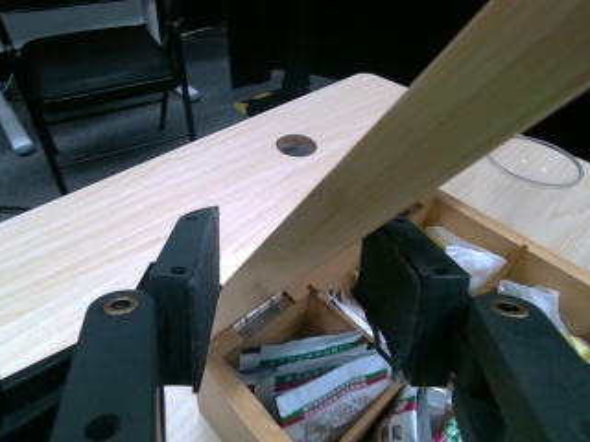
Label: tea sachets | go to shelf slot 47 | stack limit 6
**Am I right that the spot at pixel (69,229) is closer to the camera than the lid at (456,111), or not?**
No.

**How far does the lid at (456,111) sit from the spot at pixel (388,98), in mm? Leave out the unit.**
571

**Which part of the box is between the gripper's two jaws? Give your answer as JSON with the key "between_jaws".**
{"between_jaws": "wooden lid"}

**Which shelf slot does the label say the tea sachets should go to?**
The label says they should go to shelf slot 47.

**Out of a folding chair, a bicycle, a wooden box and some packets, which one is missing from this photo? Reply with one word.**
Bicycle

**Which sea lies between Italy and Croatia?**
The Adriatic Sea

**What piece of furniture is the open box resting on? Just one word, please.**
Table

